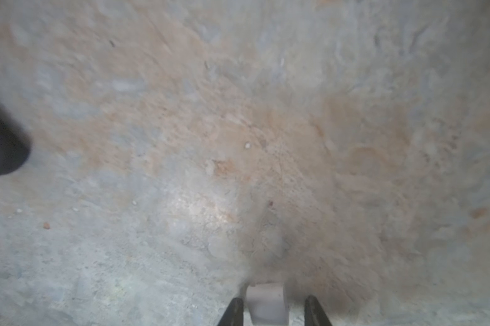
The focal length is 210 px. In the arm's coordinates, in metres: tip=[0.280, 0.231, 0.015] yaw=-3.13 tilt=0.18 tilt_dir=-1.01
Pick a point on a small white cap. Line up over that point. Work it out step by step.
Small white cap: at (267, 304)
Going straight down, the gripper lands at: (275, 305)
Offset right in the picture ≈ -0.003 m
Offset up in the picture ≈ 0.004 m
Picture right, in the arm's axes = (cos(yaw), sin(yaw)) = (cos(-3.13), sin(-3.13)) = (-1.000, -0.012)
Picture up, in the arm's axes = (-sin(yaw), cos(yaw)) = (0.012, -1.000)
Move = offset right * picture right + offset up * picture up = -0.003 * (-1.000, -0.012) + 0.004 * (0.012, -1.000) = (0.003, -0.004) m
New position = tip + move = (0.280, 0.231) + (0.003, -0.004) = (0.283, 0.227) m
Length of the move = sqrt(0.003^2 + (-0.004)^2) = 0.005 m
Lined up before moving (within 0.02 m)? 0.005 < 0.02, so yes
